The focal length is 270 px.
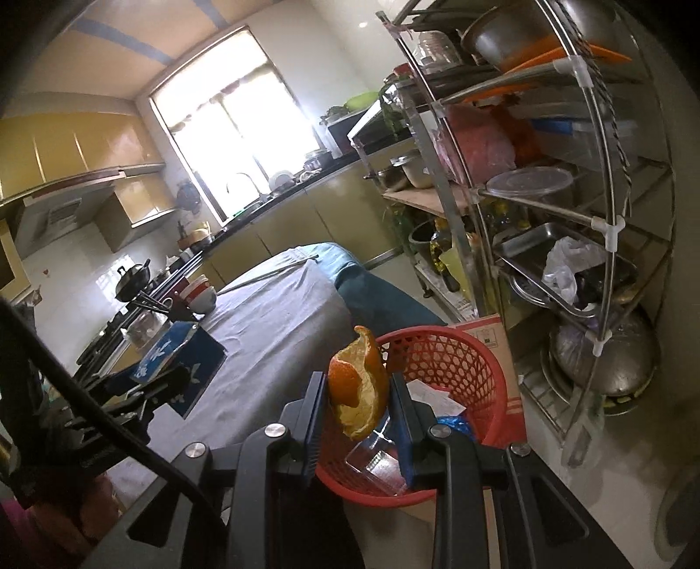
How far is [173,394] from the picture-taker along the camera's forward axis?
0.152 meters

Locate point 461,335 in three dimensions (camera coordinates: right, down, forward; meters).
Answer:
(0.134, 0.034, 0.319)

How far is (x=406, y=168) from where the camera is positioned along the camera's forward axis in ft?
2.573

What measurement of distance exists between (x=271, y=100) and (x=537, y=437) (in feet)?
8.978

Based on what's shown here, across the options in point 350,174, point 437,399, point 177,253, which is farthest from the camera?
point 177,253

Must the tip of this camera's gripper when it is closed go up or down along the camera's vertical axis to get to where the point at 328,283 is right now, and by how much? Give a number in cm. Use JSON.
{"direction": "up", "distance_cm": 7.9}

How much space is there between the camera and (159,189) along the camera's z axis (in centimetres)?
172.8

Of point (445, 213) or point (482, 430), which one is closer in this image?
point (482, 430)

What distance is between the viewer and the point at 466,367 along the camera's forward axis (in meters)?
0.331

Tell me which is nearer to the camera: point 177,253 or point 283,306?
point 283,306

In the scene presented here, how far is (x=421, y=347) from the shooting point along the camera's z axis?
37.2 cm

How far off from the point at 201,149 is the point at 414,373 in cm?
256.6

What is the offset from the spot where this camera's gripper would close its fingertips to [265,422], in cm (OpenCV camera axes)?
(-11.0, 10.2, 16.7)

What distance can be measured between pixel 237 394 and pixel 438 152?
0.702m

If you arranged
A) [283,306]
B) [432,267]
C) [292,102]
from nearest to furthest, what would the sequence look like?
[283,306]
[432,267]
[292,102]

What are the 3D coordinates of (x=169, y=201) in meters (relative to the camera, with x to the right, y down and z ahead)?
(-1.654, -0.962, 1.859)

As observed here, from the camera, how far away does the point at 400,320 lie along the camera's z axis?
53.7 centimetres

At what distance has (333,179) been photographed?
1.605 m

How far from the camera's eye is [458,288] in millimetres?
938

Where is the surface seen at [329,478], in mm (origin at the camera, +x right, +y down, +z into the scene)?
(-26, 176, 239)

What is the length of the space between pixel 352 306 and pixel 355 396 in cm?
33.3

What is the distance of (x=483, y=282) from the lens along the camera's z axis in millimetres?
616

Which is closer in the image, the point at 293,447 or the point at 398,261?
the point at 293,447

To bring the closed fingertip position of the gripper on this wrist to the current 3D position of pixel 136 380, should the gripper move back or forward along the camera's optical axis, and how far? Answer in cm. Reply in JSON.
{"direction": "forward", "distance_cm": 2.8}

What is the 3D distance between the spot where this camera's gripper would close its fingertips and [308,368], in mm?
231

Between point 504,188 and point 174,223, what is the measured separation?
260.4 cm

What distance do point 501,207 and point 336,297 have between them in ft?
2.230
